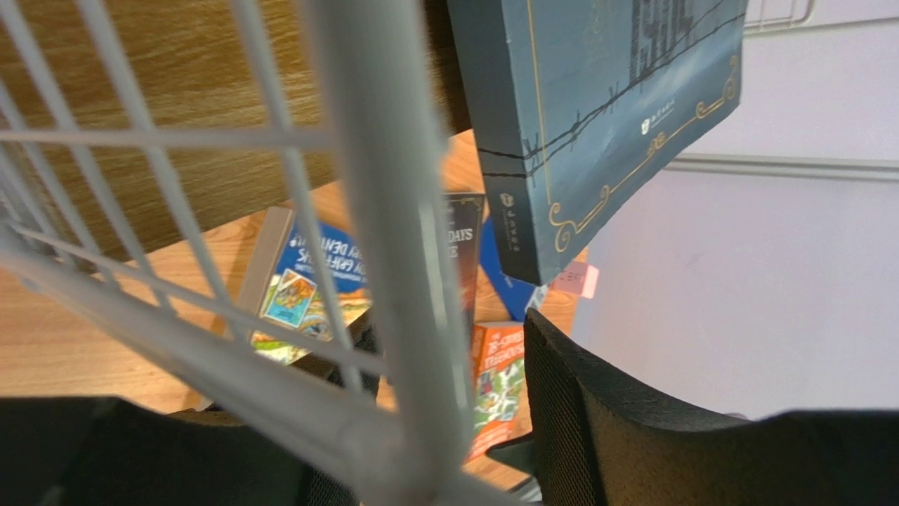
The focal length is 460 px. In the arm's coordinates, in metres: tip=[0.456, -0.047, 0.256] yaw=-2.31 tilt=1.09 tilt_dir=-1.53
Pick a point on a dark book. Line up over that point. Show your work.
Dark book: pixel (463, 202)
Where the gripper would land: (148, 240)
Error right in the picture ~ 0.331 m
Error up in the picture ~ 0.004 m
Picture right, in the arm's axes = (cos(yaw), sin(yaw)) = (cos(-2.31), sin(-2.31)) = (-0.674, -0.739)
Picture up, in the arm's axes = (-sin(yaw), cos(yaw)) = (0.739, -0.674)
Move = error right * picture right + error up * picture up = 0.331 * (-0.674, -0.739) + 0.004 * (0.739, -0.674) = (-0.220, -0.247) m
Goal = tip + move = (0.456, -0.047) + (-0.220, -0.247) = (0.236, -0.294) m
Distance to move = sqrt((-0.220)**2 + (-0.247)**2) = 0.331 m
Already lined up (within 0.02 m)? 0.331 >= 0.02, so no
